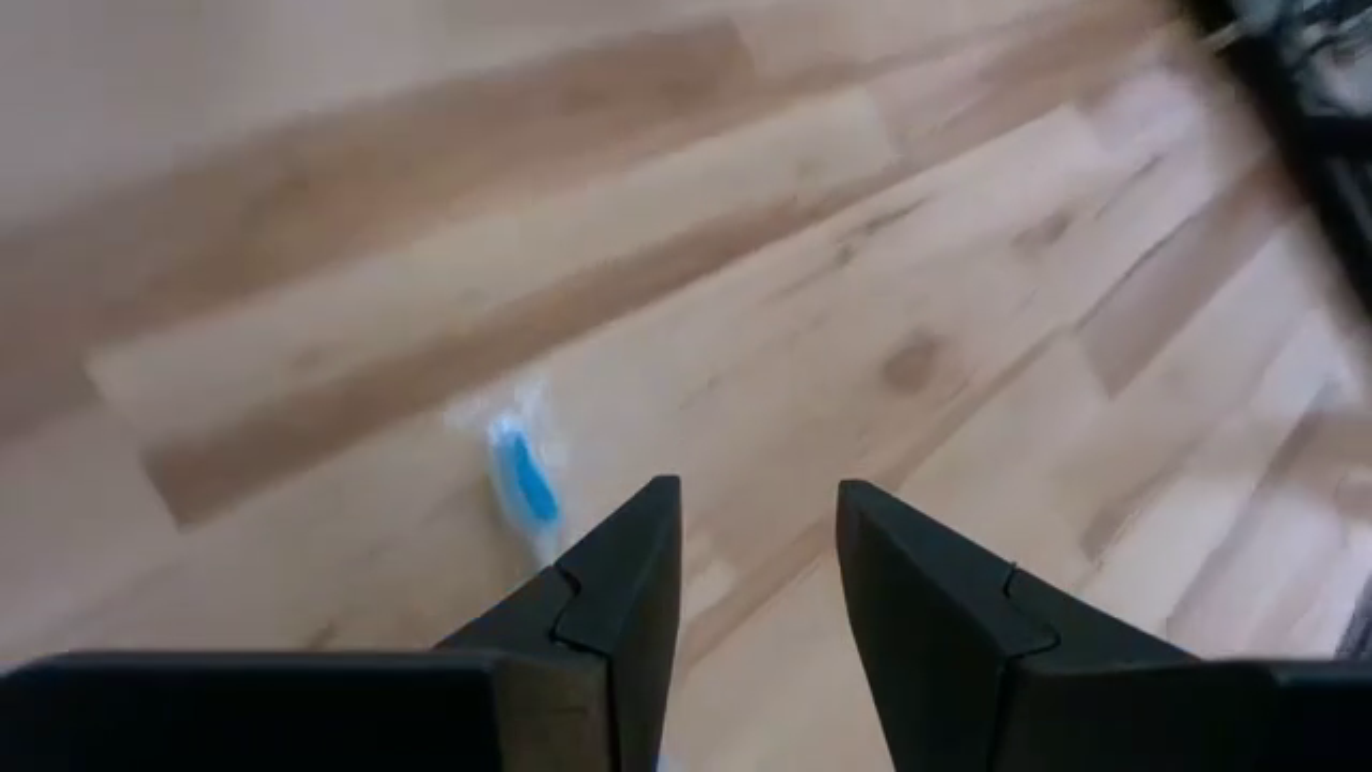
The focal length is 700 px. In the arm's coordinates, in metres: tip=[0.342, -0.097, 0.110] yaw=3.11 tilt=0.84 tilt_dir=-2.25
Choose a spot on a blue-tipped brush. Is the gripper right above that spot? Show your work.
Blue-tipped brush: pixel (526, 494)
Going straight down, the gripper lands at: (536, 547)
Gap right in the image ~ -0.007 m
Gap up in the image ~ 0.013 m
Image right, in the arm's axes = (cos(yaw), sin(yaw)) = (cos(3.11), sin(3.11)) = (-1.000, 0.032)
Image up, in the arm's axes = (-sin(yaw), cos(yaw)) = (-0.032, -1.000)
Move = gap right * image right + gap up * image up = -0.007 * (-1.000, 0.032) + 0.013 * (-0.032, -1.000) = (0.007, -0.013) m
New position = tip + move = (0.342, -0.097) + (0.007, -0.013) = (0.349, -0.110) m
Length of the move = sqrt(0.007**2 + (-0.013)**2) = 0.015 m
Lined up (within 0.02 m)? 0.015 < 0.02, so yes
